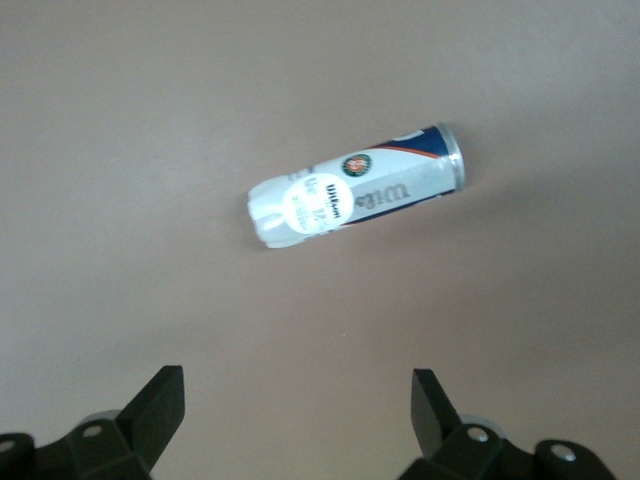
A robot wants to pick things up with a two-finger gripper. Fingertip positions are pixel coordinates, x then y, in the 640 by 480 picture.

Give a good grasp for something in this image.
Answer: [[340, 146], [366, 228]]

